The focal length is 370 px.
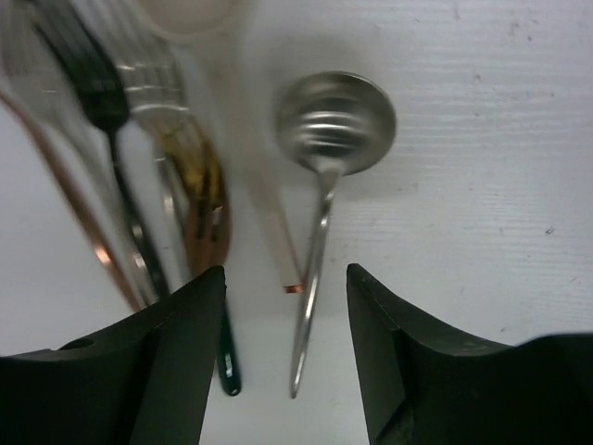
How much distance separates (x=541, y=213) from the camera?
169 millimetres

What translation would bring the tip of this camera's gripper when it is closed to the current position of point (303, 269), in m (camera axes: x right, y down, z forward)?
(0.008, 0.005, 0.051)

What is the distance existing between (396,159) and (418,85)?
3.2 cm

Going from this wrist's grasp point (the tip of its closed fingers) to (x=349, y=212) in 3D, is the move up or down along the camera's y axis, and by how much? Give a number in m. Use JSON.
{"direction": "up", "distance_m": 0.025}

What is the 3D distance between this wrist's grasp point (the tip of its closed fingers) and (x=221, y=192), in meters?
0.056

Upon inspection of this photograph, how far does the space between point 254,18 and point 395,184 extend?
93 mm

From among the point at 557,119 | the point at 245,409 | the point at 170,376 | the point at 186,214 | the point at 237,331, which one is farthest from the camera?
the point at 245,409

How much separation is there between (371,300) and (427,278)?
105mm

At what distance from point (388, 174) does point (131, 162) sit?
0.412 feet

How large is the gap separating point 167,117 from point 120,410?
0.433 feet

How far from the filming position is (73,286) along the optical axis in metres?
0.230

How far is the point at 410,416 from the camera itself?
0.065 m

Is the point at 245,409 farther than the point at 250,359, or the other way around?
the point at 245,409

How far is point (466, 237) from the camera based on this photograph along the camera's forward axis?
17.9 cm

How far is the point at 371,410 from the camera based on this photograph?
0.325ft

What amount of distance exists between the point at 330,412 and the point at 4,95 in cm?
26.7

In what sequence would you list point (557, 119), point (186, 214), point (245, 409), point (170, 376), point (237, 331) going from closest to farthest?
point (170, 376) < point (557, 119) < point (186, 214) < point (237, 331) < point (245, 409)

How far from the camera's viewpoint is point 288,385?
0.248 metres

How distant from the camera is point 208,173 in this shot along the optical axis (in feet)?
0.572

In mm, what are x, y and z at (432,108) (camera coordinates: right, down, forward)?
(56, -49, 153)

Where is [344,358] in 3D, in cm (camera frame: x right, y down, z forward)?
(2.9, 8.3, 22.9)

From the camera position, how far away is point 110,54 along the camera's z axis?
0.153 metres

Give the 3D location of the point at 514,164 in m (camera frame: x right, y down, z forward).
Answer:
(0.095, -0.027, 0.160)

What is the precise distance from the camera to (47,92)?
0.167 meters

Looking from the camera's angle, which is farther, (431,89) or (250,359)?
(250,359)

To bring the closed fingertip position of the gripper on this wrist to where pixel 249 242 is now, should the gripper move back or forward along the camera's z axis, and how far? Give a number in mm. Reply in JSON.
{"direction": "forward", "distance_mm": 47}

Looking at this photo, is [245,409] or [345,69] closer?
[345,69]
